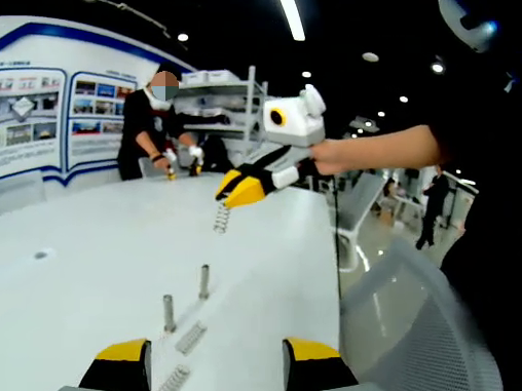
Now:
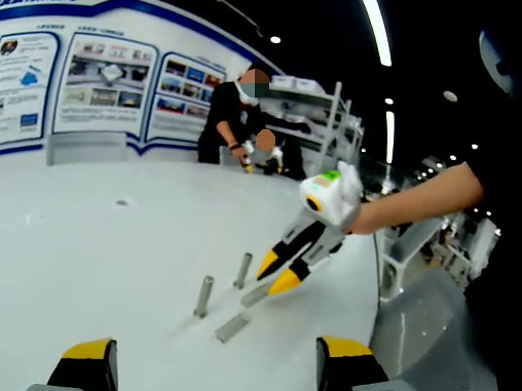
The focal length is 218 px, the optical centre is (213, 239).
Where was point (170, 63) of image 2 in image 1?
[78, 83]
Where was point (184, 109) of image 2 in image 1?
[100, 128]
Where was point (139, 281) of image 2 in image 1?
[68, 351]
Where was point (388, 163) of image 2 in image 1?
hidden
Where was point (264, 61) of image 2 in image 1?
[174, 61]
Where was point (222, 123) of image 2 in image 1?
[141, 134]
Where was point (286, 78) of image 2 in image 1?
[198, 74]
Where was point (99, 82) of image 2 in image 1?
[12, 120]
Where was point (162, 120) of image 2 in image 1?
[80, 145]
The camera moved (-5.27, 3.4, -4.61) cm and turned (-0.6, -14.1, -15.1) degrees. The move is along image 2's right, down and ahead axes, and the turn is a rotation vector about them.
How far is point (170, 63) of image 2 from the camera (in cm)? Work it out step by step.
Same point in image 1: (78, 83)
Lens distortion: too large to triangulate
Depth by eye: about 176.1 cm
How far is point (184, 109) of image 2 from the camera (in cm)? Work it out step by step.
Same point in image 1: (100, 128)
Lens distortion: too large to triangulate
Depth by eye: about 223.1 cm
